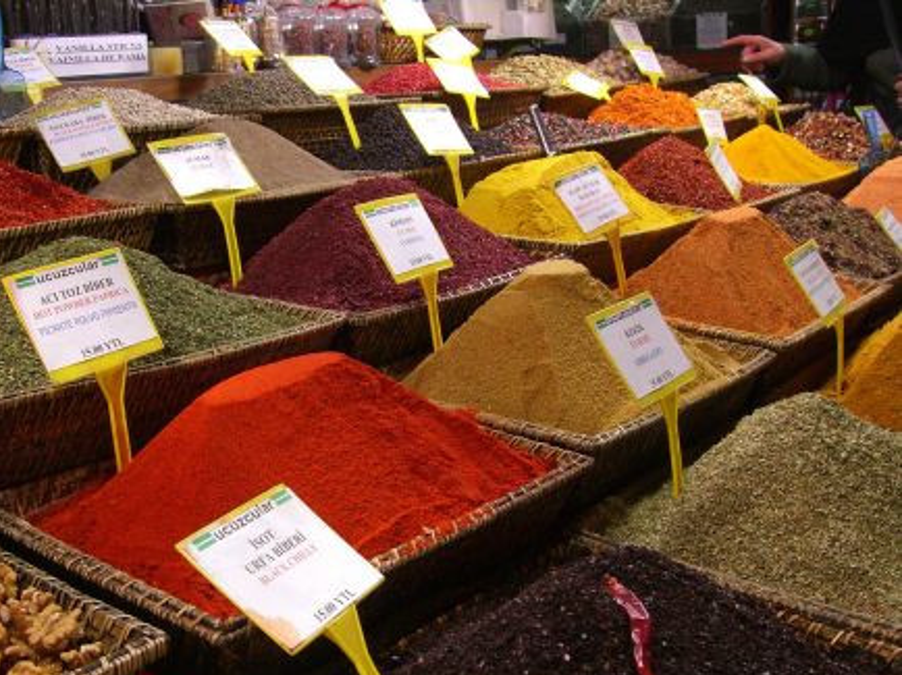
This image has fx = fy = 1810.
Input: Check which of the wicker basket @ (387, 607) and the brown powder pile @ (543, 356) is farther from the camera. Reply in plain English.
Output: The brown powder pile lies farther out.
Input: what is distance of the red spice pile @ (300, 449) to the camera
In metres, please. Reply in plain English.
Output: It's roughly 1.36 meters from the lens.
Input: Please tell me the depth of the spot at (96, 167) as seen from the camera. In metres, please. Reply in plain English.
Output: I'd estimate 1.90 meters.
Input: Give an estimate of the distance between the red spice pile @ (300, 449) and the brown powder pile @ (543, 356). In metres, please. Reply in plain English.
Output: Around 0.33 meters.
